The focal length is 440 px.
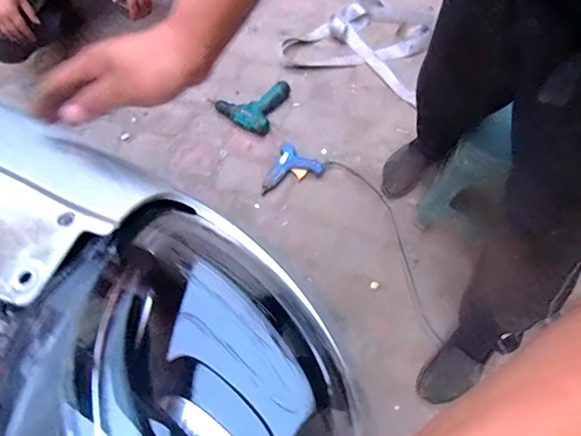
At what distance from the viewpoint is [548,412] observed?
28.5cm

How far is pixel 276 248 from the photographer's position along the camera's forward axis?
47.24 inches

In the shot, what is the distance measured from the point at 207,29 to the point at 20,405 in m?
0.30

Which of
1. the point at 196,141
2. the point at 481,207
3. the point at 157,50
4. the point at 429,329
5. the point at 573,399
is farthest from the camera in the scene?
the point at 196,141

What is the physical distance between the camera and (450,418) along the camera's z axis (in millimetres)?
330

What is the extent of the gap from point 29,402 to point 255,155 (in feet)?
3.60

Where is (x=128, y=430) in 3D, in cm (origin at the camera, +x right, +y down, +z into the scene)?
(-10.1, 13.3, 28.2)

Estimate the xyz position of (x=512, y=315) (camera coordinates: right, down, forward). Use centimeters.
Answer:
(39.9, 17.5, 77.9)

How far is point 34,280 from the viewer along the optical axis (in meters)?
0.35

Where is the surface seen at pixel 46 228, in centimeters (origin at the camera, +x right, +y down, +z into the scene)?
(-19.6, 0.9, 36.5)

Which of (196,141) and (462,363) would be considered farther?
(196,141)

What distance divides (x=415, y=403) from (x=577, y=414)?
2.796ft

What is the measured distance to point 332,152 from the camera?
1325mm

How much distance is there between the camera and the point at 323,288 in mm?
1161

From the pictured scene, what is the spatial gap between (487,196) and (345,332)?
0.47m

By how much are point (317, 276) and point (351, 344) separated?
7.78 inches

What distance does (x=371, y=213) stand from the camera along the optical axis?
1245 millimetres

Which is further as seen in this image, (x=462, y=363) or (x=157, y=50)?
(x=462, y=363)

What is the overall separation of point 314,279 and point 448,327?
359 mm

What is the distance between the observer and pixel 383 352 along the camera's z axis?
106.6 centimetres

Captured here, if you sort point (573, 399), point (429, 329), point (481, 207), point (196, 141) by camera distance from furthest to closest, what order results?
point (196, 141)
point (429, 329)
point (481, 207)
point (573, 399)

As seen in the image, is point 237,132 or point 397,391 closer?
point 397,391

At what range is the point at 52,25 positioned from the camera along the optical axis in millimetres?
1335
